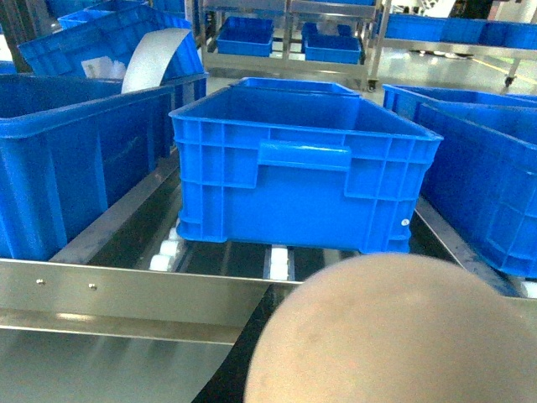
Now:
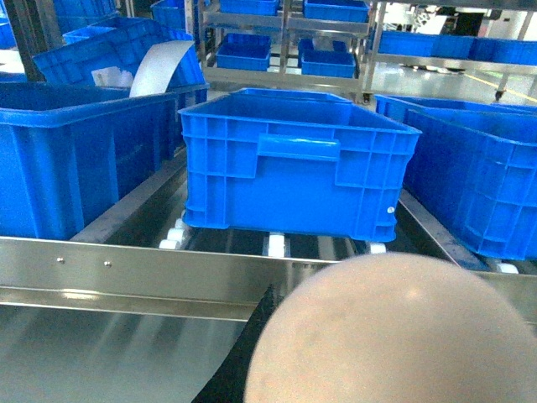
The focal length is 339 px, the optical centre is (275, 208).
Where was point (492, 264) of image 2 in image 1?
[515, 281]
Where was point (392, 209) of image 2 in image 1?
[406, 221]
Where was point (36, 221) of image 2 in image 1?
[11, 239]
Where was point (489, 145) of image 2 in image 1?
[518, 152]
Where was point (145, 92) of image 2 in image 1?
[137, 87]
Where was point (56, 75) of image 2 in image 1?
[44, 65]
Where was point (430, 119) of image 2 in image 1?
[445, 116]
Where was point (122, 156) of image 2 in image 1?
[112, 155]
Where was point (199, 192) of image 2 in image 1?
[194, 203]
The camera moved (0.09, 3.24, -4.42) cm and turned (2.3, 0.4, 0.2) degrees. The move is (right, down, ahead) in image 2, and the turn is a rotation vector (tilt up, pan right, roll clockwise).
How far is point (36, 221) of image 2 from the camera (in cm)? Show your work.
Same point in image 1: (11, 239)
Lens distortion: small
Without the rotation = (11, 239) rotated by (-2.3, -0.4, -0.2) degrees = (6, 254)
Disparity in y = 254 - 221 = 33 px
Pixels from centre = 254 - 208 = 46 px
Depth = (focal length · move down - pixels from centre · move ahead) / disparity = (339 · 3.24 - 46 · (-4.42)) / 33 = (1098.36 - (-203.32)) / 33 = 1301.68 / 33 = 39.4 cm
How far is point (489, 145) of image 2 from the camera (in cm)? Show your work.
Same point in image 1: (518, 152)
Lens distortion: small
Without the rotation = (518, 152) rotated by (-2.3, -0.4, -0.2) degrees = (513, 165)
Disparity in x = 513 - 489 = 24 px
Pixels from centre = 513 - 275 = 238 px
Depth = (focal length · move right - pixels from centre · move ahead) / disparity = (339 · 0.09 - 238 · (-4.42)) / 24 = (30.51 - (-1051.96)) / 24 = 1082.47 / 24 = 45.1 cm
